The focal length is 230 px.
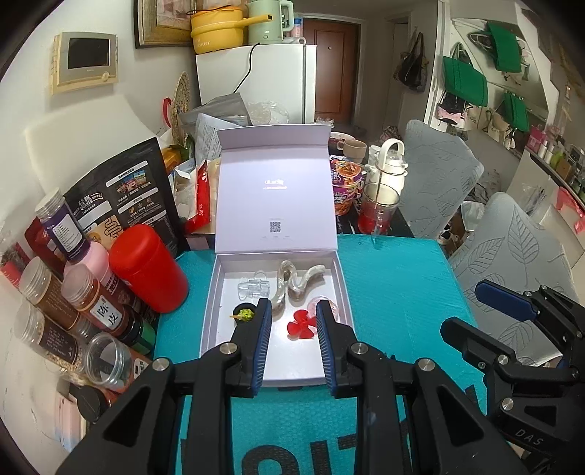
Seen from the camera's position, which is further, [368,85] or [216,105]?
[368,85]

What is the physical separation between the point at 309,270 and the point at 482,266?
0.452m

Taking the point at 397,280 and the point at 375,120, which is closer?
the point at 397,280

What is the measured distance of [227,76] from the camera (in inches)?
27.66

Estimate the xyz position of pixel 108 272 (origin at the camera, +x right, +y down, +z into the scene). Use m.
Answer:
(-0.300, 0.041, 0.275)

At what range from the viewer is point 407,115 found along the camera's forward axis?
176.7 centimetres

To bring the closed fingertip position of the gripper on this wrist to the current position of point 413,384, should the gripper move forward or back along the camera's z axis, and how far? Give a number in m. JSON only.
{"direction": "back", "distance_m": 0.071}

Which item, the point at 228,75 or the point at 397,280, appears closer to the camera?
the point at 397,280

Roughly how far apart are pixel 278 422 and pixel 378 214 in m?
0.423

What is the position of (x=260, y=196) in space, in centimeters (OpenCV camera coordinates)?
(-5.7, -9.5, 40.9)

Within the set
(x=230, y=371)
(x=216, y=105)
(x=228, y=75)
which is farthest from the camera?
(x=228, y=75)

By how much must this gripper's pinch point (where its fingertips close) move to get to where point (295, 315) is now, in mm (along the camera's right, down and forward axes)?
(6, 69, 203)

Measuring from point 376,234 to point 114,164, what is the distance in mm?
525

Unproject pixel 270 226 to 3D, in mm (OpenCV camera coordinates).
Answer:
(-37, -37, 400)

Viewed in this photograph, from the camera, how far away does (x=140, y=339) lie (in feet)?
0.942

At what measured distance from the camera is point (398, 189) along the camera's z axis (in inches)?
20.69

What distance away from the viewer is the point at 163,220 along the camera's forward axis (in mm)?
375

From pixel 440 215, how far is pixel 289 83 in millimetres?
784

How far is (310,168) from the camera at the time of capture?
0.420 m

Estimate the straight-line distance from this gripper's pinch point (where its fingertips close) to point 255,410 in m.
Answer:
0.249

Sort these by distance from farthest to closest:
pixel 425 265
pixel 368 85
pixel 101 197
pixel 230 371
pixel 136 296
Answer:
pixel 368 85
pixel 425 265
pixel 136 296
pixel 101 197
pixel 230 371

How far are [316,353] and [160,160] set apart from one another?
16.54 inches

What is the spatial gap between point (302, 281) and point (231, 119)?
42.8cm

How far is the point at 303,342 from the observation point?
0.338m

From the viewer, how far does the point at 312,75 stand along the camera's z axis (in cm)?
73.7

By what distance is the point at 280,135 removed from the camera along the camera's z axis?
0.403 meters

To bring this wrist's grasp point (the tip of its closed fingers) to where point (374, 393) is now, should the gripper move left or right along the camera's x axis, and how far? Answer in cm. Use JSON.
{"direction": "right", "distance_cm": 2.6}
